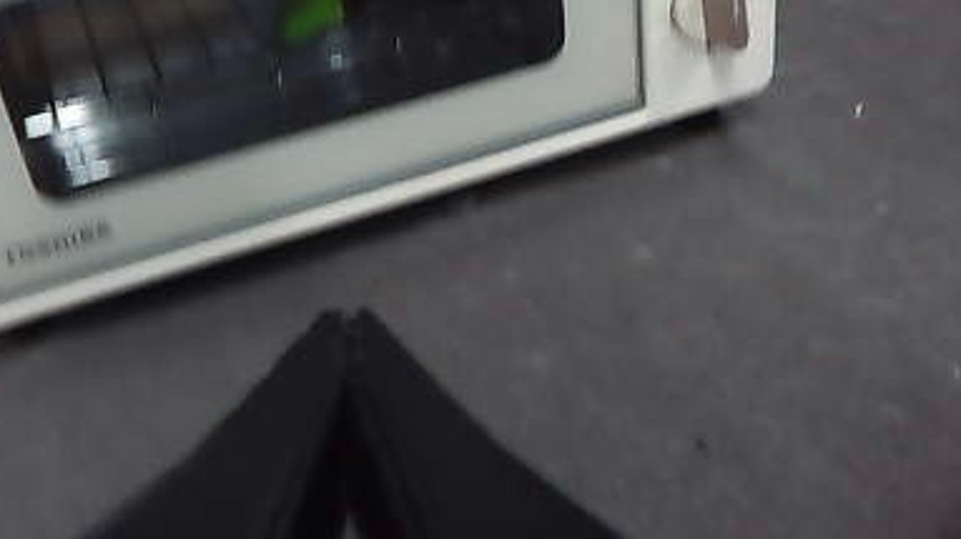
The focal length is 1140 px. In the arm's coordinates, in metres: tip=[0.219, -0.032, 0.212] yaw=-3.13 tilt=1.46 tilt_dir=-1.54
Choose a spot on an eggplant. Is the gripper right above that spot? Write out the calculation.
Eggplant: at (314, 1)
Spot straight below the gripper: below the image
Error right in the image ≈ -0.027 m
Error up in the image ≈ 0.332 m
Image right, in the arm's axes = (cos(yaw), sin(yaw)) = (cos(-3.13), sin(-3.13)) = (-1.000, -0.012)
Image up, in the arm's axes = (-sin(yaw), cos(yaw)) = (0.012, -1.000)
Move = error right × image right + error up × image up = -0.027 × (-1.000, -0.012) + 0.332 × (0.012, -1.000) = (0.031, -0.332) m
Target = tip + move = (0.219, -0.032) + (0.031, -0.332) = (0.250, -0.364) m
Length of the move = √(0.031² + (-0.332)²) = 0.333 m
Lined up (within 0.02 m)? 0.333 ≥ 0.02, so no
